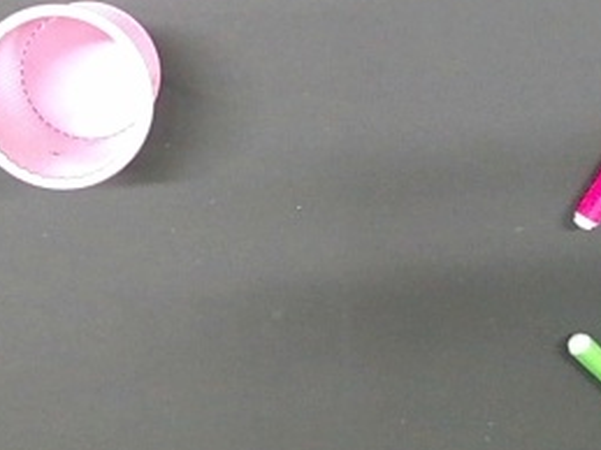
> Could you estimate how far the pink cup is from the camera? Report lengths in mm. Just the number. Answer missing if you can't see it.
518
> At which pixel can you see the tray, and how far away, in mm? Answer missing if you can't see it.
missing
> So how far is pixel <286, 138> from pixel <356, 161>? Report lengths in mm. Just the number.
45
